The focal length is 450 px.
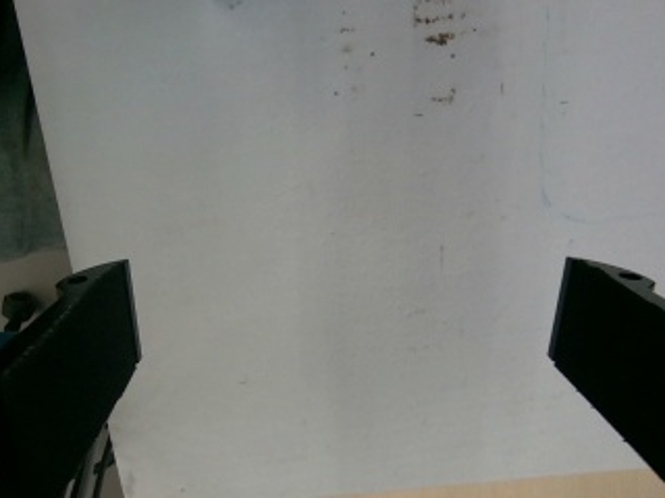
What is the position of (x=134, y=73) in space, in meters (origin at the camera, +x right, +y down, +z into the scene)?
(-0.115, -0.102, 0.252)

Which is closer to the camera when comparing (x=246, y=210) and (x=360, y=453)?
(x=246, y=210)

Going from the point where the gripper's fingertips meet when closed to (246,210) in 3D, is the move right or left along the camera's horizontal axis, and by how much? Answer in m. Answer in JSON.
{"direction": "left", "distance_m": 0.053}

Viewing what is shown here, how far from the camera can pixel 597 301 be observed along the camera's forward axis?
9.1cm

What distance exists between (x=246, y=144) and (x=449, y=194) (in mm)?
130

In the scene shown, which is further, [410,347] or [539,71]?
[410,347]

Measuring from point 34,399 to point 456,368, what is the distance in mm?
297

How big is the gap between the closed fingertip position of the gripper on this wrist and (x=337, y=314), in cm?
19.3

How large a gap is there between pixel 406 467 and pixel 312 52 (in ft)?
0.965

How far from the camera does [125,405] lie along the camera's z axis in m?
0.304

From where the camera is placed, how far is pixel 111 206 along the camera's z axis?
10.60 inches

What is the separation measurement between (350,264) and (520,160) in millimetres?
123

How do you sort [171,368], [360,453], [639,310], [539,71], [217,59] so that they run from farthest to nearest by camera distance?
[360,453], [171,368], [539,71], [217,59], [639,310]

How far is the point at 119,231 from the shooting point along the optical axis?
0.897 feet

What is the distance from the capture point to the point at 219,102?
0.855ft

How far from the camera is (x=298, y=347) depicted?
1.001ft

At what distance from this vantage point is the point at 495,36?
26.8 centimetres

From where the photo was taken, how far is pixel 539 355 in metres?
0.325

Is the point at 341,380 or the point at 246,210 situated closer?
the point at 246,210

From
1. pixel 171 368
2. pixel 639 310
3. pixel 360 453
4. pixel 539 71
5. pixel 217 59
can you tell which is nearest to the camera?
pixel 639 310

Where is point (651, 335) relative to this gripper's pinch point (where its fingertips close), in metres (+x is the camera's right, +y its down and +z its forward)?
(0.053, 0.008, -0.034)

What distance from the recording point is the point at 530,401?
1.098 feet

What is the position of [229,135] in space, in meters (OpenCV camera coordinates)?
(-0.062, -0.068, 0.266)

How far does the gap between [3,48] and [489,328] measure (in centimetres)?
42.6

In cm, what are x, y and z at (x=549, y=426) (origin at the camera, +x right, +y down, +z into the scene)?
(15.7, 13.0, 34.2)

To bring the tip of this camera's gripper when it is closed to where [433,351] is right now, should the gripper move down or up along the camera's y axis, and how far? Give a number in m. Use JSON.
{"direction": "down", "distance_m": 0.064}

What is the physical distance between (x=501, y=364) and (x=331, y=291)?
0.433 feet
